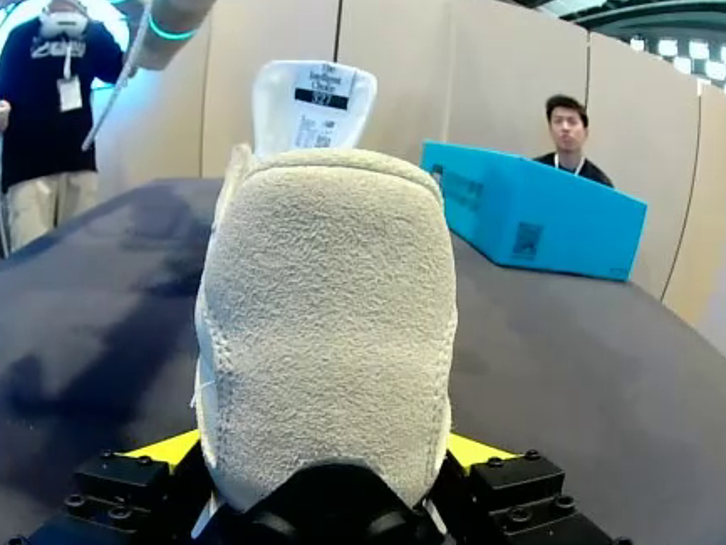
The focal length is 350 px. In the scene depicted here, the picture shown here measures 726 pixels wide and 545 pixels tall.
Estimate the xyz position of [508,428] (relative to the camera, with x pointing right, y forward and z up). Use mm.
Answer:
(83, 169, -83)

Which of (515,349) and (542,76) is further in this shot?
(542,76)

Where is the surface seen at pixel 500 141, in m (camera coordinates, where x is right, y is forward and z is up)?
(0.759, 1.738, 0.719)

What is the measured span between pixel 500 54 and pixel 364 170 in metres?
2.038

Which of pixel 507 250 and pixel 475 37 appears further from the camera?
pixel 475 37

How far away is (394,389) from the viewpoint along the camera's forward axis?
80 mm

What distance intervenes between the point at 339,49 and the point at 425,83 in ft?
1.528

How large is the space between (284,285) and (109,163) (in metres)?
2.124

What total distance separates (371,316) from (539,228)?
0.417 metres

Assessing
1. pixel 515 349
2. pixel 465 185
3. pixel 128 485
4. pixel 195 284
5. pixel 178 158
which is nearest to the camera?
pixel 128 485

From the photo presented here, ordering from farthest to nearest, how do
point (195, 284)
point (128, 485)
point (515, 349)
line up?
point (195, 284)
point (515, 349)
point (128, 485)

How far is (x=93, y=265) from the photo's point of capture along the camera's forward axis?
284 millimetres

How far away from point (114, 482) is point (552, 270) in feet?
1.702

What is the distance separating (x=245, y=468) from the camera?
72 mm

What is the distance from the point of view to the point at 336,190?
0.081 metres

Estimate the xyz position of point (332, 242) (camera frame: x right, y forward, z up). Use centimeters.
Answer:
(-0.7, 8.0, 0.7)

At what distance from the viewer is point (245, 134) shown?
1.697 meters

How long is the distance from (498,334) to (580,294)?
0.690 feet

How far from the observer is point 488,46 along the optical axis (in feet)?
5.097

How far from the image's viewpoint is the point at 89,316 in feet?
0.673

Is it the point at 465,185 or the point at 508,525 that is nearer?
the point at 508,525

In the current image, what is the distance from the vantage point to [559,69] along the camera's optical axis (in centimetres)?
152.5

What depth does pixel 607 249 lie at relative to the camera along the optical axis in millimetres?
457
